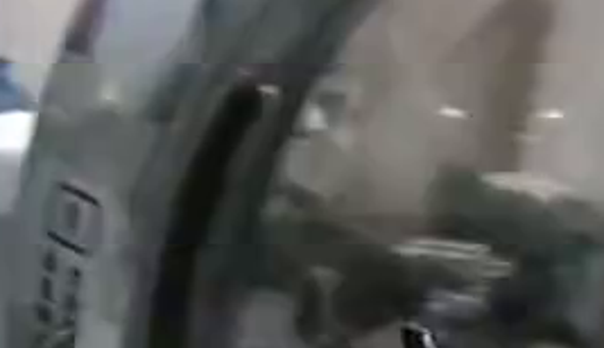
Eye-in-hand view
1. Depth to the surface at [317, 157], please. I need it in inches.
8.5
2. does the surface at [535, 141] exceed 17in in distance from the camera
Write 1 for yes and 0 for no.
0
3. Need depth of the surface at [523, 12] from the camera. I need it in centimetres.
21.1
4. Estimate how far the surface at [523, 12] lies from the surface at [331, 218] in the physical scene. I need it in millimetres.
77
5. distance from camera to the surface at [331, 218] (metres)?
0.216
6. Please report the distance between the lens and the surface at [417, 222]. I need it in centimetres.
22.3
